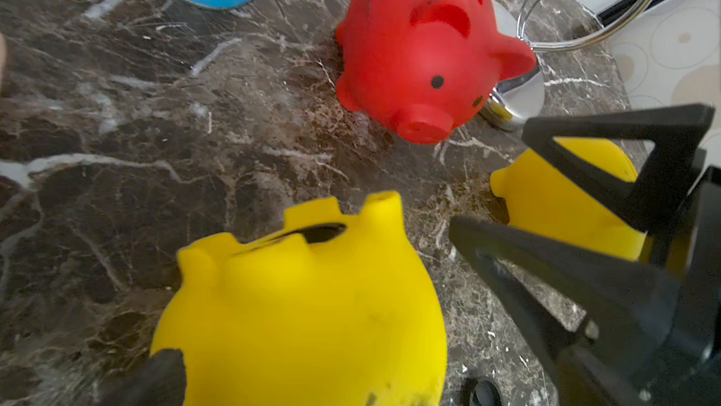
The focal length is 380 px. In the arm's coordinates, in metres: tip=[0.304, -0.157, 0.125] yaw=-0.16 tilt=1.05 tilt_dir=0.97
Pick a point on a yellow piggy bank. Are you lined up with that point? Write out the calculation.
Yellow piggy bank: pixel (301, 346)
Spot straight below the gripper: (317, 365)
Gap right in the image: about -0.005 m
Gap up in the image: about 0.005 m
Image right, in the arm's axes = (cos(yaw), sin(yaw)) = (cos(-0.16), sin(-0.16)) = (0.987, -0.159)
Image up, in the arm's axes = (-sin(yaw), cos(yaw)) = (0.159, 0.987)
Move = gap right * image right + gap up * image up = -0.005 * (0.987, -0.159) + 0.005 * (0.159, 0.987) = (-0.004, 0.006) m
New position = tip + move = (0.304, -0.157) + (-0.004, 0.006) = (0.300, -0.151) m
Length of the move = sqrt((-0.004)^2 + 0.006^2) = 0.007 m
Lined up (within 0.02 m)? 0.007 < 0.02, so yes
